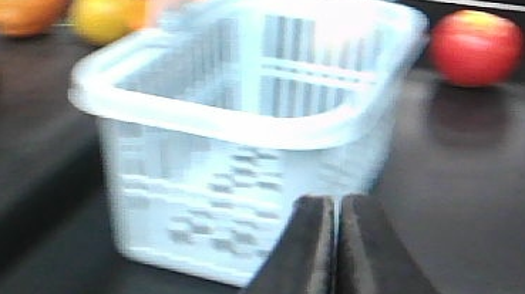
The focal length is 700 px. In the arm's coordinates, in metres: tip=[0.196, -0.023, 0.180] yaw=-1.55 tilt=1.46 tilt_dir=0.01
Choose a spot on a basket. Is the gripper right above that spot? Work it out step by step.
Basket: pixel (204, 154)
Where the gripper would land: below the picture
Error right in the picture ≈ -0.069 m
Error up in the picture ≈ 0.292 m
Picture right, in the arm's axes = (cos(yaw), sin(yaw)) = (cos(-1.55), sin(-1.55)) = (0.021, -1.000)
Picture up, in the arm's axes = (-sin(yaw), cos(yaw)) = (1.000, 0.021)
Move = error right × picture right + error up × picture up = -0.069 × (0.021, -1.000) + 0.292 × (1.000, 0.021) = (0.291, 0.075) m
Target = tip + move = (0.196, -0.023) + (0.291, 0.075) = (0.487, 0.052) m
Distance to move = √(0.291² + 0.075²) = 0.301 m
Lined up (within 0.02 m)? 0.301 ≥ 0.02, so no
